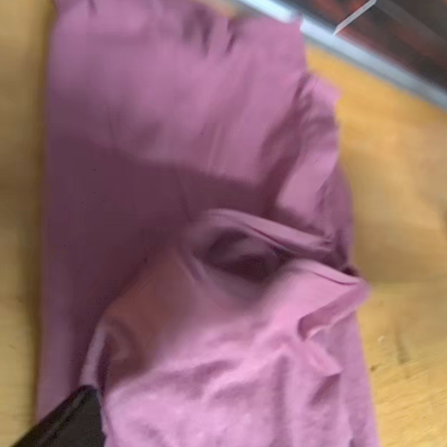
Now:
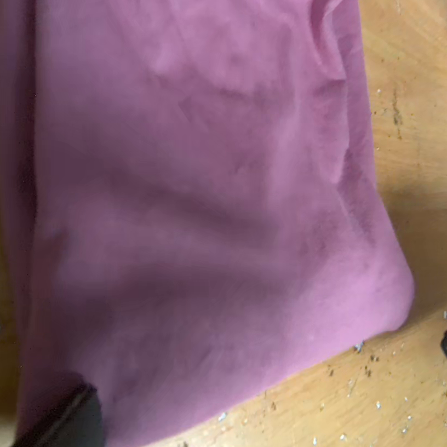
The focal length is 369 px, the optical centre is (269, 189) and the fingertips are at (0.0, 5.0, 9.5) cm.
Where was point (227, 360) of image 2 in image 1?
out of view
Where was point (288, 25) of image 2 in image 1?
[283, 355]
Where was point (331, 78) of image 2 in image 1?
[327, 375]
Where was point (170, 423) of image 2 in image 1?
out of view
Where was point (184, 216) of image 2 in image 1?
out of view
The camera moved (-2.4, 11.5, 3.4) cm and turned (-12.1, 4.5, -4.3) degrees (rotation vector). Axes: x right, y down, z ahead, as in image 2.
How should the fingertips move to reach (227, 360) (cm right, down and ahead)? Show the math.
Match in image 1: out of view, so can't triangulate
Depth by eye: about 12.4 cm
Right of the camera: about -1.4 cm
Down from the camera: about 5.4 cm
From the fingertips = (right, down, depth) - fingertips = (-1.4, 5.4, 12.4) - (0.0, 5.0, 9.5) = (-1.4, 0.4, 2.9) cm
Between the fingers? no
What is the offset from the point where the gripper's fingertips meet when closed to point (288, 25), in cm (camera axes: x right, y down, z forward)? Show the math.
Match in image 1: (283, 355)
Lens distortion: small, but non-square pixels can throw off triangulation
Depth by eye: about 16.9 cm
Right of the camera: about 0.9 cm
Down from the camera: about -7.1 cm
From the fingertips = (right, down, depth) - fingertips = (0.9, -7.1, 16.9) - (0.0, 5.0, 9.5) = (0.9, -12.1, 7.4) cm
Between the fingers? no
